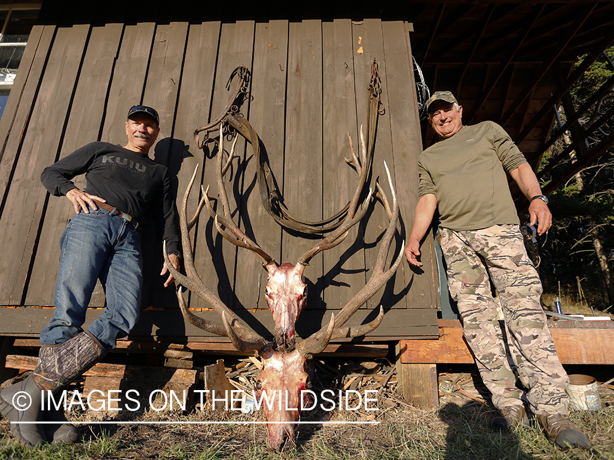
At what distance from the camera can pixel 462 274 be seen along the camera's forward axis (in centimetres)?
302

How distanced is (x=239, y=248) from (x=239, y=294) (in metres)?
0.47

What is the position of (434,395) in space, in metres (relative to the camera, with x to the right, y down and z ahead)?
(1.13, 1.46, 3.06)

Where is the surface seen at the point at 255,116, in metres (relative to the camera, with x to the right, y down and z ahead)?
(-0.58, -1.29, 3.93)

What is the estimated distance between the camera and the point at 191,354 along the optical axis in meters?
3.22

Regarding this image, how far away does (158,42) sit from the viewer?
4.32 metres

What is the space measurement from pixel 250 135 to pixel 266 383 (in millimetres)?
2487

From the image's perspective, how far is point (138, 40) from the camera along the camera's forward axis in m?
4.33

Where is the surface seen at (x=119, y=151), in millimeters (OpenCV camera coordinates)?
(-1717, -717, 3200)

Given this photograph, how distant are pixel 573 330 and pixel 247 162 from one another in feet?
11.8

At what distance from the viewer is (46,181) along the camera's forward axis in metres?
2.97

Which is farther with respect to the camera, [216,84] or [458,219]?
[216,84]

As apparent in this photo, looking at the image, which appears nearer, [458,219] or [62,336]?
[62,336]

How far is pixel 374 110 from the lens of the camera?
376 cm

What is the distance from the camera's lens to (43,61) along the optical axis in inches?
168

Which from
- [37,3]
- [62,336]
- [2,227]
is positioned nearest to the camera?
[62,336]

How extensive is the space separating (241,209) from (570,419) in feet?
10.4

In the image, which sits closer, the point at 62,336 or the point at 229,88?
the point at 62,336

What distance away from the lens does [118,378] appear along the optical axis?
10.2ft

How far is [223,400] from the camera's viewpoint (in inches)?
120

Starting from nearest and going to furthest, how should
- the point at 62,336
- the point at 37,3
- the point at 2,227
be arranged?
the point at 62,336
the point at 2,227
the point at 37,3

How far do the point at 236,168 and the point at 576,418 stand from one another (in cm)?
366

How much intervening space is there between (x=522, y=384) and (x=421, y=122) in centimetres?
558
